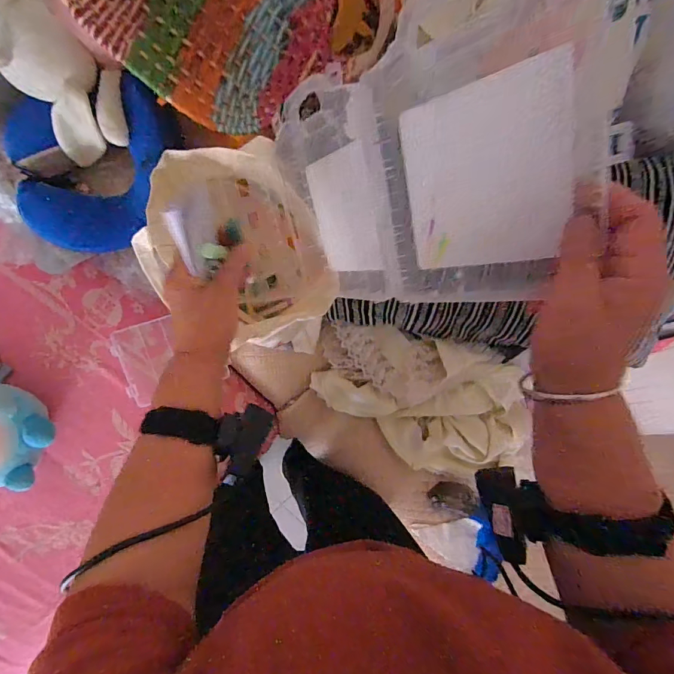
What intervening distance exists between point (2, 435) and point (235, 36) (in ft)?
2.371

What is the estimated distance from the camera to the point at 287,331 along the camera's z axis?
2.426 ft

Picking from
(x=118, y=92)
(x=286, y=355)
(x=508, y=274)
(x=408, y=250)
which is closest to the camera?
(x=508, y=274)

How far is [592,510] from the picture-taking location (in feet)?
0.934

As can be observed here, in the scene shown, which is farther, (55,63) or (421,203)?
(55,63)

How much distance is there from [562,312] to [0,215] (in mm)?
793

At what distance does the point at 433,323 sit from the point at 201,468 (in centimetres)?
48.6

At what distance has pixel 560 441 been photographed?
0.980ft

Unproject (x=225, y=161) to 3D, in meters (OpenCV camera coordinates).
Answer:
(-0.136, -0.205, 0.478)

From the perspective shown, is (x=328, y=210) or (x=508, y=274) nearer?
(x=508, y=274)

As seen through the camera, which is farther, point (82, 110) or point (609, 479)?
point (82, 110)

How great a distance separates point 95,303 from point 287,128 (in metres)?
0.493

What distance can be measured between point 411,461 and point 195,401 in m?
0.566

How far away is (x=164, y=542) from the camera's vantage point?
273 millimetres

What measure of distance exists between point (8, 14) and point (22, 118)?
0.492 feet

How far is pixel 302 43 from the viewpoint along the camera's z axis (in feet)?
2.069

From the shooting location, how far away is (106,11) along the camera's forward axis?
535 mm

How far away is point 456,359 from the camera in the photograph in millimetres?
728

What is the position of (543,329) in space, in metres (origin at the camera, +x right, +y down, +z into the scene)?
(0.141, -0.003, 0.287)

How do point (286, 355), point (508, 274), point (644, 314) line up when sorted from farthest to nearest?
point (286, 355), point (508, 274), point (644, 314)

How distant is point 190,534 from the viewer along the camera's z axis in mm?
289

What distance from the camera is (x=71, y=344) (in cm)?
67.7

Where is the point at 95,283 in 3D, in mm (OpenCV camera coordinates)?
(-440, -95, 688)
